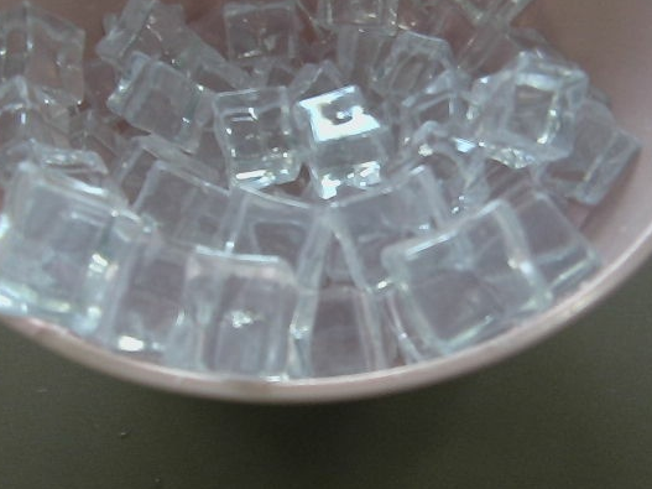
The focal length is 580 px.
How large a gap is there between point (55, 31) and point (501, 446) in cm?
19.2

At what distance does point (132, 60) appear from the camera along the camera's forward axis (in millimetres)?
183

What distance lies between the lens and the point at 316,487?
0.598 feet

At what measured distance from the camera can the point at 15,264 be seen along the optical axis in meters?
0.11

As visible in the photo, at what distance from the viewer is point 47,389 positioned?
0.642ft

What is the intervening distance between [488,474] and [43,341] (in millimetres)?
141

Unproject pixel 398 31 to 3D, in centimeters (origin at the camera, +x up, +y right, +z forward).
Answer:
(7.6, 2.6, 20.5)

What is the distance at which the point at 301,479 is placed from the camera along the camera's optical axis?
183mm

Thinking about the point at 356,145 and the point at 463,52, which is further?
the point at 463,52

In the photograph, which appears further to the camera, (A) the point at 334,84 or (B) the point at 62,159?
(A) the point at 334,84

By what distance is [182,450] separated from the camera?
187 millimetres

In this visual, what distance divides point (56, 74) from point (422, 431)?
161 mm

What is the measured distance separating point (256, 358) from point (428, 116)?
10.4cm

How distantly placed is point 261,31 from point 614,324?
0.17m

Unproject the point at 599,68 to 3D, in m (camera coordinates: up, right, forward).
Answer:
(0.053, 0.083, 0.174)

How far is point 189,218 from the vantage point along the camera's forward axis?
15.5 cm

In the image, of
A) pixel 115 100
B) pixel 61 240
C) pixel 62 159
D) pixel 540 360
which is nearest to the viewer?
pixel 61 240

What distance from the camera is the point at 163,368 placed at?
105mm

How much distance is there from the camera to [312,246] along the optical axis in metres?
0.14

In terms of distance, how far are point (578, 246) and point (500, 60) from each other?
0.10 meters

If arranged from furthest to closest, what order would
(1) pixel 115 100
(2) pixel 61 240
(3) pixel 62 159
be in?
(1) pixel 115 100 > (3) pixel 62 159 > (2) pixel 61 240

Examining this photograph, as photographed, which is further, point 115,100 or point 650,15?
point 115,100

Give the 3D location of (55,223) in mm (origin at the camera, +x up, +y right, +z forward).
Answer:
(4, -54, 114)
